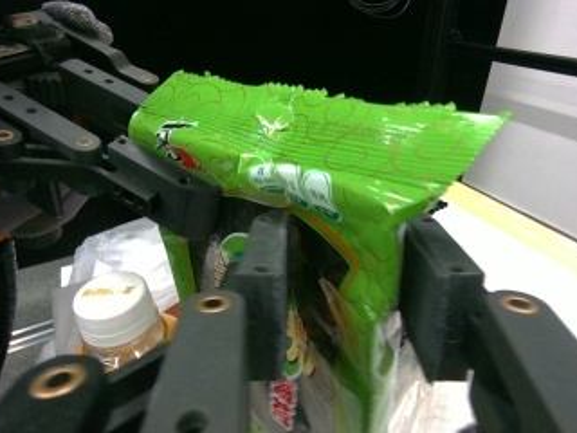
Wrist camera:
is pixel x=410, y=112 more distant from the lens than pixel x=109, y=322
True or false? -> False.
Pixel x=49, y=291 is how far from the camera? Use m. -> It's about 1.38 m away.
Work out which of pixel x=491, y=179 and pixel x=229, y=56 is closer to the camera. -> The closer one is pixel x=229, y=56.
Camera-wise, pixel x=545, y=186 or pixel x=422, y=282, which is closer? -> Pixel x=422, y=282, by the look of it.
